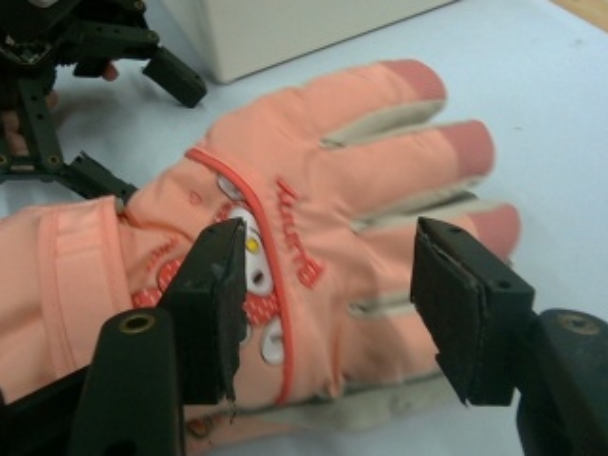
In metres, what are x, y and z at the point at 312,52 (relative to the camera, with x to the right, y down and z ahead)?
(0.006, -0.136, 0.318)

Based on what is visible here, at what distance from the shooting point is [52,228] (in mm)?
119

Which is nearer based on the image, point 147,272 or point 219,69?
point 147,272

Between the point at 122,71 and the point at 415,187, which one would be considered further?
the point at 122,71

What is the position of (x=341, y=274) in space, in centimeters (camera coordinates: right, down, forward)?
(1.1, 1.4, 12.5)

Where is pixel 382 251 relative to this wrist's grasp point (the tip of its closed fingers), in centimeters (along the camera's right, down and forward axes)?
(1.8, 0.1, 1.9)

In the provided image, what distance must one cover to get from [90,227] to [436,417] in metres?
0.152

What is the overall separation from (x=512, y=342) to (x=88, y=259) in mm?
105

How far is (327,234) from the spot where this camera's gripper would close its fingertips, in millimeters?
15

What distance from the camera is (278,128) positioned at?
0.137 m

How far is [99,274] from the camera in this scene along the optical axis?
0.112 metres

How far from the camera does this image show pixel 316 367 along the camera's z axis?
11.6cm

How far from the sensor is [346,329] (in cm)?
12.4

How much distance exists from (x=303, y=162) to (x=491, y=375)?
82 millimetres

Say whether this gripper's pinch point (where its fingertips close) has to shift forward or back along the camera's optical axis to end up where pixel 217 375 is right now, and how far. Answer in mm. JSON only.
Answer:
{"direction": "back", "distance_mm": 40}

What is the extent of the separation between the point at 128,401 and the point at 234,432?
123mm

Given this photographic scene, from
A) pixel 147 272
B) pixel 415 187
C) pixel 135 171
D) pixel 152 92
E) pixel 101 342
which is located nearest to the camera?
pixel 101 342

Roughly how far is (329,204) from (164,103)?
0.210 meters

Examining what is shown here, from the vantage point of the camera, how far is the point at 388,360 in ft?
0.407

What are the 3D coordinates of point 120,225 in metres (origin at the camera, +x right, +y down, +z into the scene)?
(-0.056, -0.001, 0.125)

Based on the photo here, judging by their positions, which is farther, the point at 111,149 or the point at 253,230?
the point at 111,149

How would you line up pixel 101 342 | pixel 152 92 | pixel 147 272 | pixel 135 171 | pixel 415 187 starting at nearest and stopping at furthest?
pixel 101 342
pixel 147 272
pixel 415 187
pixel 135 171
pixel 152 92

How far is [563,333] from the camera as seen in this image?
0.064m

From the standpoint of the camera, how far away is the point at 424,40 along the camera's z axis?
32.2 centimetres

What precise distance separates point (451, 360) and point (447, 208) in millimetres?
76

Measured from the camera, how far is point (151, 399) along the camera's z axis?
51 mm

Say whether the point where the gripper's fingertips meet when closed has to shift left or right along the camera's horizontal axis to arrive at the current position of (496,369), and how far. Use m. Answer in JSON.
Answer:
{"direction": "right", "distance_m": 0.027}
